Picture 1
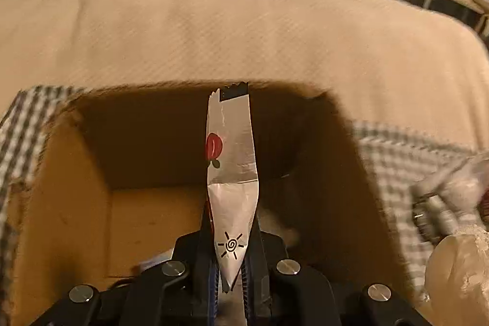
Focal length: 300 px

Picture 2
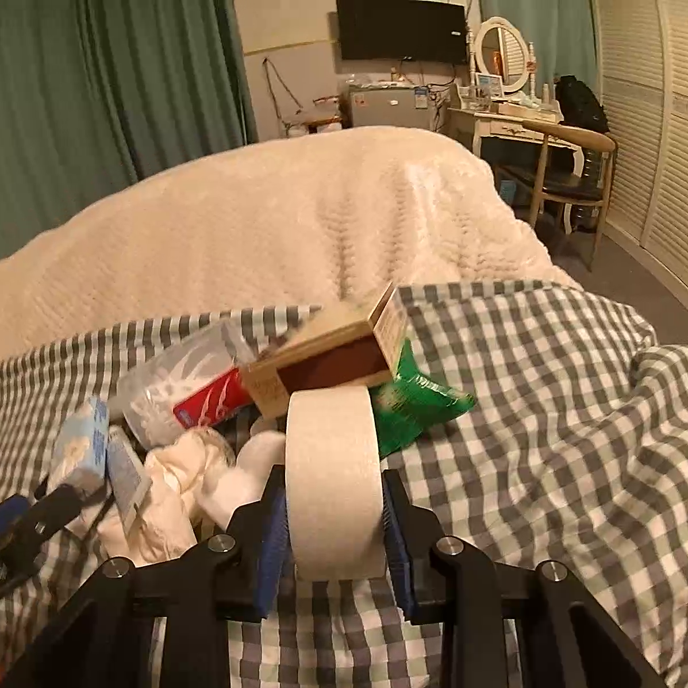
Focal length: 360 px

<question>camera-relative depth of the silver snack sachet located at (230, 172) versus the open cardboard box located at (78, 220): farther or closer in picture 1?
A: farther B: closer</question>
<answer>B: closer</answer>
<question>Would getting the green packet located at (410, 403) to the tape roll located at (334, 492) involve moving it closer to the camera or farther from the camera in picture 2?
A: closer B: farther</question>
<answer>A: closer</answer>
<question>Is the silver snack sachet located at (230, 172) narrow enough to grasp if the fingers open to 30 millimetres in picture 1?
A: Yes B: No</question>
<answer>A: Yes</answer>
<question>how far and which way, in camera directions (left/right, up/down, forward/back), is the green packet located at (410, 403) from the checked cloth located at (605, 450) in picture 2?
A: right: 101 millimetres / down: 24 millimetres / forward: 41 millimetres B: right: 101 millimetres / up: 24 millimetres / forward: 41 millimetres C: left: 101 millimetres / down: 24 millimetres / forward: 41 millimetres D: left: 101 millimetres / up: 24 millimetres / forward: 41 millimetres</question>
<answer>D: left: 101 millimetres / up: 24 millimetres / forward: 41 millimetres</answer>
